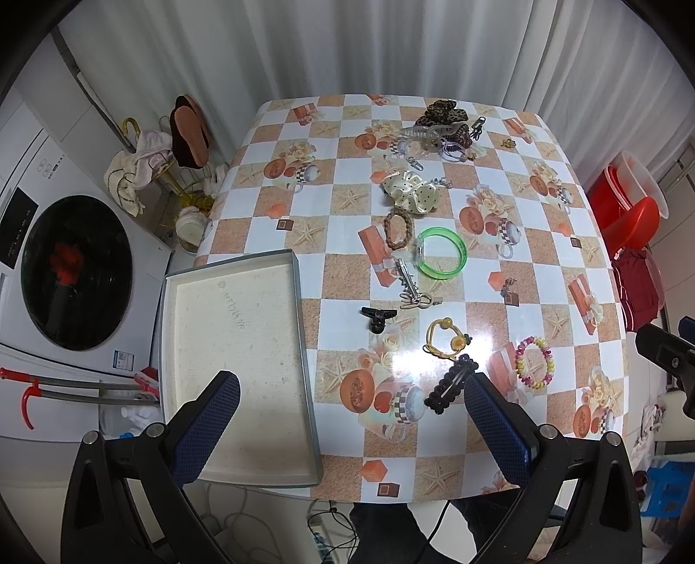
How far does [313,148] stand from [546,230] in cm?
45.2

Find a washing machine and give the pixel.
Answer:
(65, 278)

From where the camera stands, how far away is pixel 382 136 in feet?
1.486

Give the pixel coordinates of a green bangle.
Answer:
(442, 253)

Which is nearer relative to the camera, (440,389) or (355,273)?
(440,389)

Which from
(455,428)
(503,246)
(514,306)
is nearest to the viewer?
(455,428)

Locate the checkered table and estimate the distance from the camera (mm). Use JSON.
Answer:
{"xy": [543, 269], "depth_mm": 343}

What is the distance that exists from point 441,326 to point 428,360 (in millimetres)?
47

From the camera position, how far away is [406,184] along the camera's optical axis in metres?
0.359

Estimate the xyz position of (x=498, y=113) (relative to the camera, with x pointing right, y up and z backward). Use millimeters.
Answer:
(366, 456, -475)

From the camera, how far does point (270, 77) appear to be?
1.904ft

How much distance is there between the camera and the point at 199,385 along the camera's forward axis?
0.314 m

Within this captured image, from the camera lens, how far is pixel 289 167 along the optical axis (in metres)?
0.435

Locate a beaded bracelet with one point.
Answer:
(534, 362)

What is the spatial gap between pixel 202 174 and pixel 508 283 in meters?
1.241

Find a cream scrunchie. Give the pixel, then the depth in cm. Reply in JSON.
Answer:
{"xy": [411, 192], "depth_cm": 36.1}

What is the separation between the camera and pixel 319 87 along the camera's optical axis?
0.620 metres

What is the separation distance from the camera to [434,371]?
0.312m

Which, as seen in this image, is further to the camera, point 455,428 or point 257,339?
point 257,339

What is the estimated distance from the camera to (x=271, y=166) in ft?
1.440

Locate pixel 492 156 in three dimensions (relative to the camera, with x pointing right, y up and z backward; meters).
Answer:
(0.282, 0.278, -0.425)

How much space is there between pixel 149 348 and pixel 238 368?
0.898 m

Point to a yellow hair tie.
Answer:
(445, 339)
